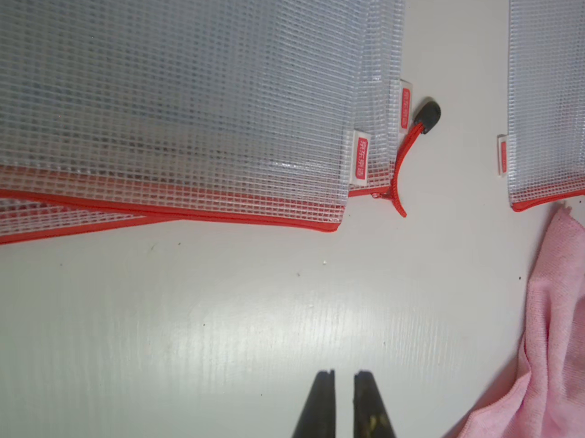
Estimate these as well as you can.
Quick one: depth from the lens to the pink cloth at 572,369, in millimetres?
Approximately 247 millimetres.

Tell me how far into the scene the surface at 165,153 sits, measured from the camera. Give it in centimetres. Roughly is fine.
Roughly 16 centimetres from the viewpoint.

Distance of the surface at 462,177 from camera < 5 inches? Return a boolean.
False

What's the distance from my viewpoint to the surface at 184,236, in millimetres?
Around 177 millimetres.

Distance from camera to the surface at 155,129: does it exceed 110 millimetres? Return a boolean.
True

